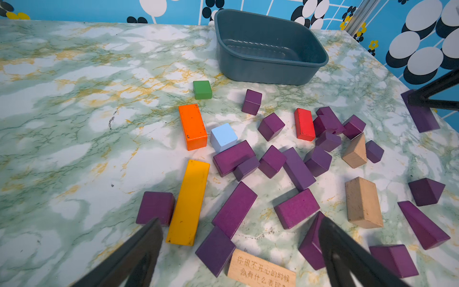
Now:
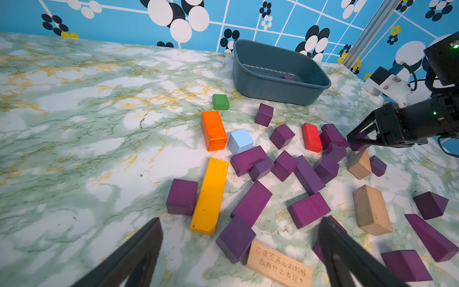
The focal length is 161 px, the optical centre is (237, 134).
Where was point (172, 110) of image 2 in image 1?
[146, 103]
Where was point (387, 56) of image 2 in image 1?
[397, 19]
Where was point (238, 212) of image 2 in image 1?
[220, 218]
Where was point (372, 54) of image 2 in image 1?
[379, 17]
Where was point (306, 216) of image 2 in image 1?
[293, 217]
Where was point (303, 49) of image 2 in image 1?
[300, 15]
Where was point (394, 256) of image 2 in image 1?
[382, 252]
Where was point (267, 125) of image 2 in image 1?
[255, 113]
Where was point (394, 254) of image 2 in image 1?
[383, 250]
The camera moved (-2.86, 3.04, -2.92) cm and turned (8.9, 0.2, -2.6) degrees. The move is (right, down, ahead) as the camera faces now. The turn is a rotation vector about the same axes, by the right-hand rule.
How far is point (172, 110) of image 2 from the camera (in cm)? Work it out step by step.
In image 1: (146, 103)
Lens distortion: small
With the camera's turn undone = (146, 103) rotated by (-8.9, -0.2, 2.6) degrees = (148, 124)
Disparity in x = 148 - 172 = -24 px
Pixels from centre = 148 - 237 = -89 px
Depth = (focal length × move right - pixels from centre × move ahead) / disparity = (161 × (-2.86) - (-89) × (-2.92)) / (-24) = (-460.46 - 259.88) / (-24) = -720.34 / (-24) = 30.0 cm
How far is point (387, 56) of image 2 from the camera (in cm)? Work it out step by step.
In image 1: (397, 19)
Lens distortion: small, but non-square pixels can throw off triangulation
Depth ≈ 63.6 cm
